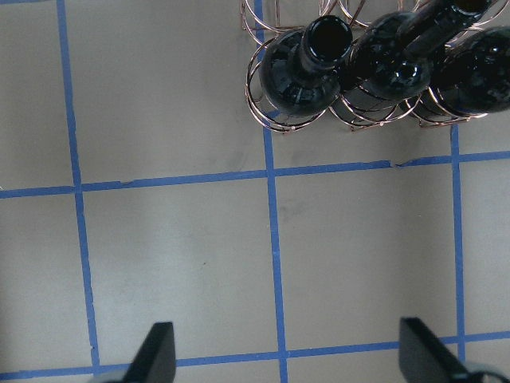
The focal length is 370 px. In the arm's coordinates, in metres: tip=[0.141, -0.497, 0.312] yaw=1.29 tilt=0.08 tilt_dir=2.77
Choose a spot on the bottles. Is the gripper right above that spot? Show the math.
Bottles: pixel (303, 80)
Where the gripper would land: (265, 234)
Offset right in the picture ≈ 0.025 m
Offset up in the picture ≈ 0.140 m
Picture right, in the arm's axes = (cos(yaw), sin(yaw)) = (cos(1.29), sin(1.29)) = (0.277, 0.961)
Picture up, in the arm's axes = (-sin(yaw), cos(yaw)) = (-0.961, 0.277)
Move = offset right · picture right + offset up · picture up = 0.025 · (0.277, 0.961) + 0.140 · (-0.961, 0.277) = (-0.128, 0.063) m
New position = tip + move = (0.141, -0.497) + (-0.128, 0.063) = (0.013, -0.434) m
Length of the move = √((-0.128)² + 0.063²) = 0.143 m
Lined up (within 0.02 m)? 0.143 ≥ 0.02, so no
